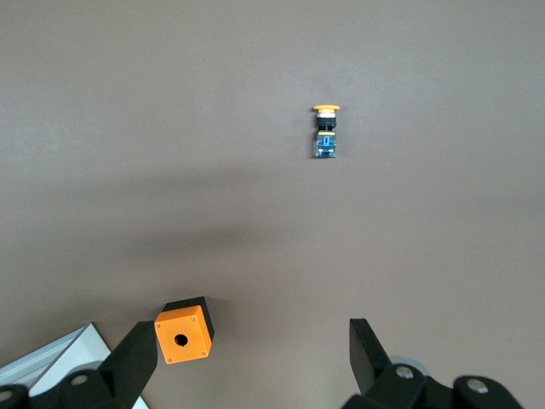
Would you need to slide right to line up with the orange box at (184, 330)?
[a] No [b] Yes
a
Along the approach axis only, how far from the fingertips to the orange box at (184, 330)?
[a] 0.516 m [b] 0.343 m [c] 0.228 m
b
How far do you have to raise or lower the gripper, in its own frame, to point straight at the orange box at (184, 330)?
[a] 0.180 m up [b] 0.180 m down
b
